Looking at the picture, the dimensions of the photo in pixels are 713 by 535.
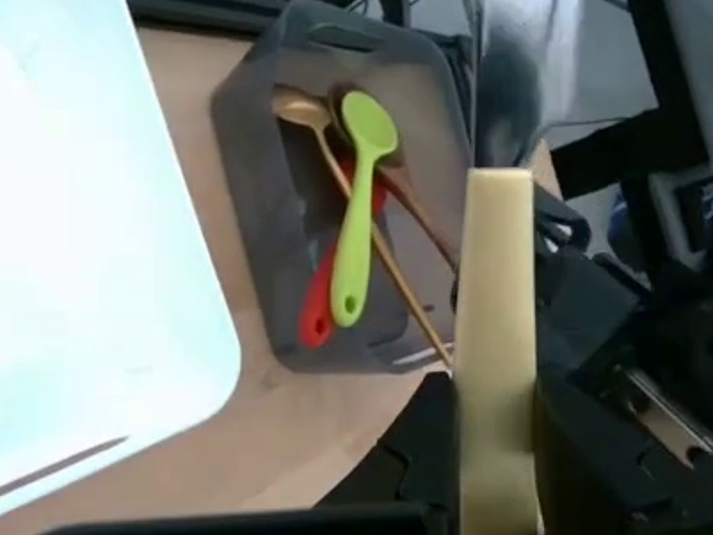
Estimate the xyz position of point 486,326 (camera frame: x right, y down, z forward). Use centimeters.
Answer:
(2.2, 1.0, 9.4)

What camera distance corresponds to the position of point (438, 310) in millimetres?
351

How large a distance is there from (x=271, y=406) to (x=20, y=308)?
4.98 inches

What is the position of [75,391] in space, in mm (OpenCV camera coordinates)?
(-117, 53, 259)

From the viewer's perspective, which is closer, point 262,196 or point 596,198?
point 262,196

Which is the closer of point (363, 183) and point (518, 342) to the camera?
point (518, 342)

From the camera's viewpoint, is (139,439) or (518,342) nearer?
(518,342)

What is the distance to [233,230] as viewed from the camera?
332 mm

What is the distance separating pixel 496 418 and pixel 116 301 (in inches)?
8.62

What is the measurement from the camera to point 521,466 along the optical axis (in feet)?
0.282

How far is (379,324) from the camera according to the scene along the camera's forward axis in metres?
0.309

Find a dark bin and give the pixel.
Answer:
[335,199]

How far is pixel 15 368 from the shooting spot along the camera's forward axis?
0.246 metres

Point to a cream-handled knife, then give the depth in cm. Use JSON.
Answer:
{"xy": [495, 359], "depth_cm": 9.2}

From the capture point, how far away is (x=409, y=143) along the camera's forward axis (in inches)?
16.24

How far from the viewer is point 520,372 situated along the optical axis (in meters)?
0.092

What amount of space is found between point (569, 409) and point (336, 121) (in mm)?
298

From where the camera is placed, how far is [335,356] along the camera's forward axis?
11.66 inches

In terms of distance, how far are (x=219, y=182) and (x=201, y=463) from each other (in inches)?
5.85
